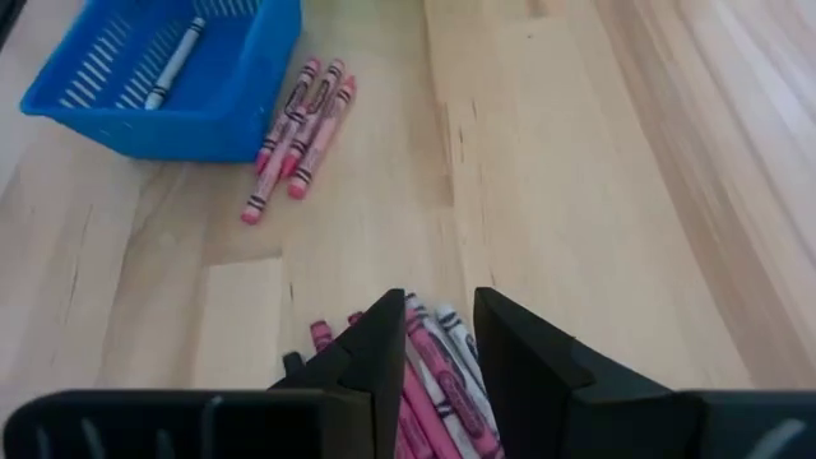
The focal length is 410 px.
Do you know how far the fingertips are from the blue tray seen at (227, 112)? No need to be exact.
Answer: Roughly 0.15 m
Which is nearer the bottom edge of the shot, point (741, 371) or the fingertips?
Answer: Point (741, 371)
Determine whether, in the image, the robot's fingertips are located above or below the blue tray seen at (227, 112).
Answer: Below
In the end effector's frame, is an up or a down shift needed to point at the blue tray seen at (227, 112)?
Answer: Up
